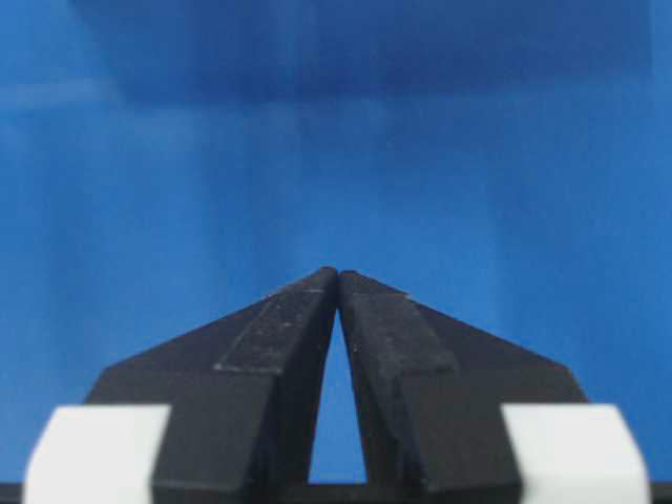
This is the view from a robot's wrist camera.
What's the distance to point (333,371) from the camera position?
Roughly 11.0 inches.

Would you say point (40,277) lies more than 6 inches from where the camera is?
Yes.

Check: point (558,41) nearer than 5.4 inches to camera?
No.

